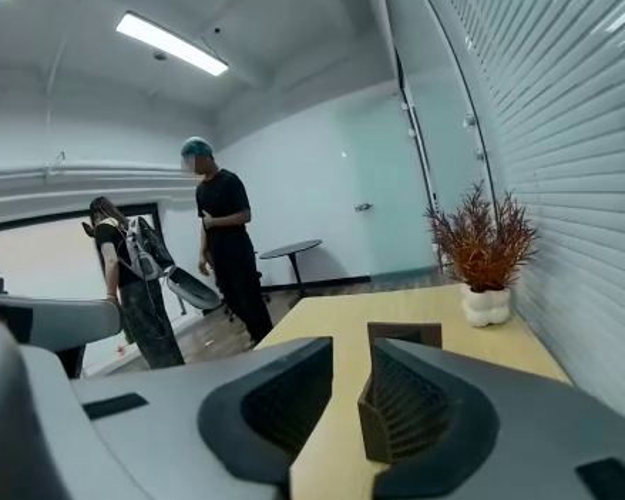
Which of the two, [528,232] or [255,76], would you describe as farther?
[255,76]

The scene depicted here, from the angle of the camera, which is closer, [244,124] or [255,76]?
[255,76]

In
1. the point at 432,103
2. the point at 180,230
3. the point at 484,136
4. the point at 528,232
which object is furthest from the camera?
the point at 180,230

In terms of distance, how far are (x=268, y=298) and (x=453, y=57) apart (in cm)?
329.2

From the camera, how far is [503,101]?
27.1 centimetres

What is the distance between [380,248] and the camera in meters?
2.63

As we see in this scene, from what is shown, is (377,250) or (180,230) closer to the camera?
(377,250)

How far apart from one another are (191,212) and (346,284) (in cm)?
264.7

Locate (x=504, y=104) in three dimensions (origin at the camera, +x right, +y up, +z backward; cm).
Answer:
(37.7, 29.5, -27.0)

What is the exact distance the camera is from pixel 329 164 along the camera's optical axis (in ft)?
8.75

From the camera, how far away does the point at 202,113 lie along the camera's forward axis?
3.30 m

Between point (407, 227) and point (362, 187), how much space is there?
753 mm

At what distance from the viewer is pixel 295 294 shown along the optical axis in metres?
3.18

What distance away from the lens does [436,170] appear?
115.5 centimetres

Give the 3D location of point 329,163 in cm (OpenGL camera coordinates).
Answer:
(20.0, 113.0, -266.2)

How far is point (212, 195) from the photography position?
1413mm

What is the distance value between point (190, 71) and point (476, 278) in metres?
3.86

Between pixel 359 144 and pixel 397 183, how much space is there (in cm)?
68.6

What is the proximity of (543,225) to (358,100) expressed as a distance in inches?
108.30

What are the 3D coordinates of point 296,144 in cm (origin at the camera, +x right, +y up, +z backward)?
(-25.2, 145.8, -281.9)

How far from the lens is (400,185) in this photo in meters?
2.32

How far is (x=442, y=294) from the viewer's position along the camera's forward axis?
1.775 feet

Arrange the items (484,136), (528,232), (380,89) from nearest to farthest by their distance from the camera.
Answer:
(528,232) → (484,136) → (380,89)
